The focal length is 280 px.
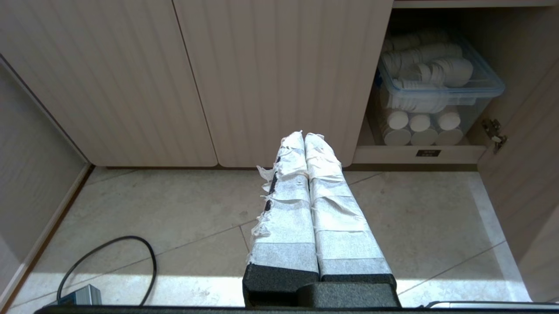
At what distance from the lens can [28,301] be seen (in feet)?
2.37

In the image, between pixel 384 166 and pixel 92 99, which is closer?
pixel 92 99

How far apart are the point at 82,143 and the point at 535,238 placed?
128.3 cm

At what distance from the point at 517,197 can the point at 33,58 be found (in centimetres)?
125.6

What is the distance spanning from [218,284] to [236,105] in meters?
0.47

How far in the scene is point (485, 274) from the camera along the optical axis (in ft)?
2.42

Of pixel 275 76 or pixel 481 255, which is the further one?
pixel 481 255

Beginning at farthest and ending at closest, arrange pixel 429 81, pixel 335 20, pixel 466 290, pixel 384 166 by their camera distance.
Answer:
pixel 384 166 → pixel 429 81 → pixel 466 290 → pixel 335 20

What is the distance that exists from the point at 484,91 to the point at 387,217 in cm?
42.8

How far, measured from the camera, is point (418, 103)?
2.589 ft

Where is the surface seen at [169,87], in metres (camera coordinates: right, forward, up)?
(-0.271, 0.697, 0.182)

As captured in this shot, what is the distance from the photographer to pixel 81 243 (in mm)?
823

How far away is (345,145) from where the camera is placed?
849mm

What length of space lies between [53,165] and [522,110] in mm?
1321

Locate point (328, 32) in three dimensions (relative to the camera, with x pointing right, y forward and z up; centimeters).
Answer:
(10.0, 58.9, 26.6)

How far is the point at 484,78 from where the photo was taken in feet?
2.65

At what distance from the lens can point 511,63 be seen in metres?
0.77

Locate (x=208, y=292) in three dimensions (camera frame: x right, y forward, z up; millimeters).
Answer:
(-182, 725, -336)

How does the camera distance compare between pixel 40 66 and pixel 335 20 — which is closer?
pixel 335 20

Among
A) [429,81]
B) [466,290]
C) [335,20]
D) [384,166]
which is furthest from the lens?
[384,166]

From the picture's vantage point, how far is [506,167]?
0.79 m

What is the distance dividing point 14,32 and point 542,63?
1.19m

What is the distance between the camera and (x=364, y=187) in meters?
0.93
